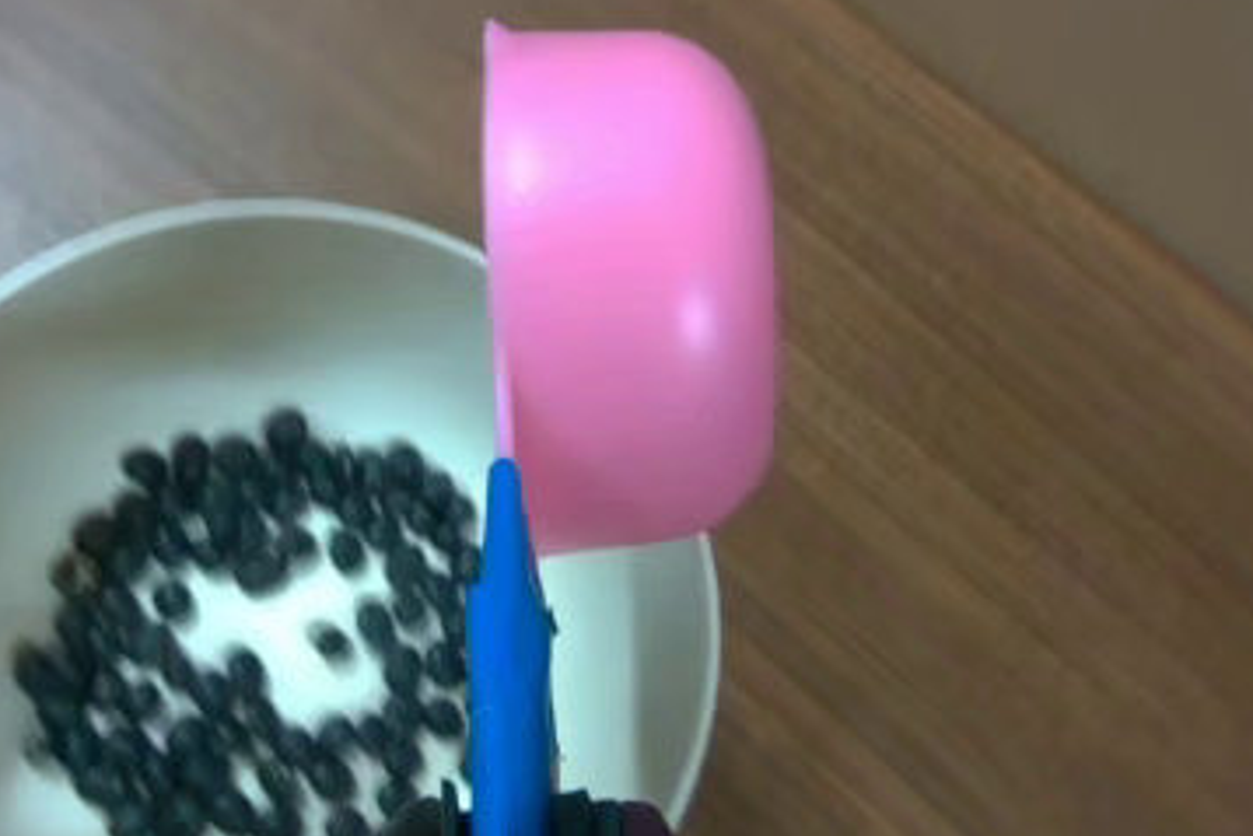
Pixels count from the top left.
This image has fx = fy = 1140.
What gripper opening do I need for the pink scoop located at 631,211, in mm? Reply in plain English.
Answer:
The width across the pink scoop located at 631,211 works out to 32 millimetres.
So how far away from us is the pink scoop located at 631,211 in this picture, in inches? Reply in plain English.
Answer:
The pink scoop located at 631,211 is at a depth of 4.9 inches.
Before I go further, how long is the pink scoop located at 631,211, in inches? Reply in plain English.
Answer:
At its longest, the pink scoop located at 631,211 measures roughly 2.4 inches.
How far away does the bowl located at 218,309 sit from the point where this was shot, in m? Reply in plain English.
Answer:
The bowl located at 218,309 has a depth from the camera of 0.259 metres.
